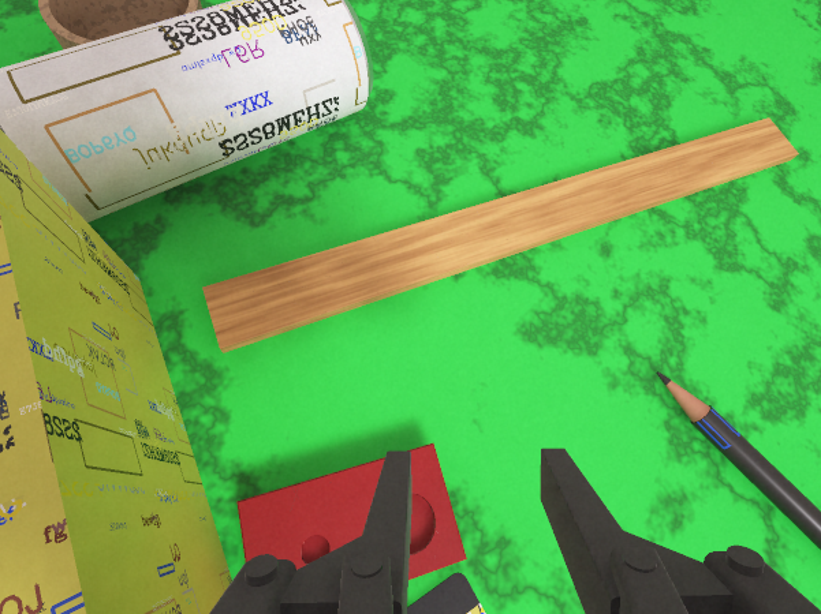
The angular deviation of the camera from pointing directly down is 22°.
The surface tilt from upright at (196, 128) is 25°.
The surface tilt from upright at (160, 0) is 2°.
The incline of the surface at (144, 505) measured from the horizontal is 90°.
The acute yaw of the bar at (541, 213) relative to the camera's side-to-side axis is 23°.
